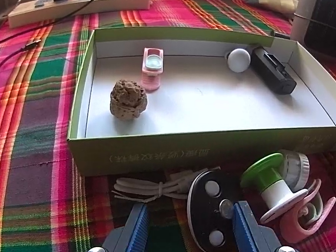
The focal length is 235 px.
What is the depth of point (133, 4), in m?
0.324
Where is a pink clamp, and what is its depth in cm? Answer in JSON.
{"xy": [304, 214], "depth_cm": 12.8}
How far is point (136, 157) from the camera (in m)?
0.129
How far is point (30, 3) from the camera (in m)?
0.287
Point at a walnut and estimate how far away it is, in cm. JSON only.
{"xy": [128, 99], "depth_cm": 15.0}
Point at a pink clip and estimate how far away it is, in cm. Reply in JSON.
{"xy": [152, 67], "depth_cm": 18.0}
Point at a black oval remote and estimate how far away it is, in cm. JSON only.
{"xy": [209, 213], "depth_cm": 11.3}
